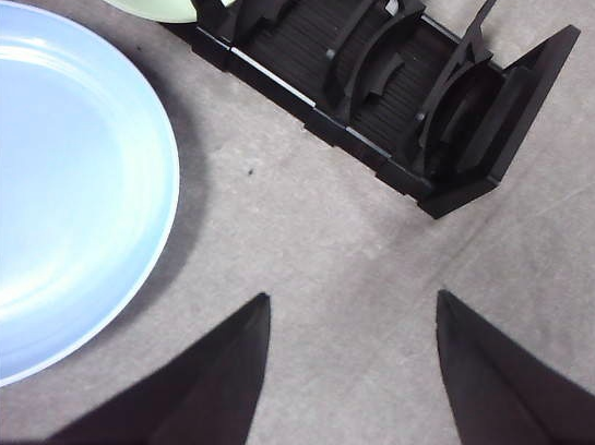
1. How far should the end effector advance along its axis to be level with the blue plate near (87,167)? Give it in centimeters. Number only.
15.6
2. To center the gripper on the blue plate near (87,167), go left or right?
left
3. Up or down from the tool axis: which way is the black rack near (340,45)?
up
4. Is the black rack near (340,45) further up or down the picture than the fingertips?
up
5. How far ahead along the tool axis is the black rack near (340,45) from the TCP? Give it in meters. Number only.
0.155
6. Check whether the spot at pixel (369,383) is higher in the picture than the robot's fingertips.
no
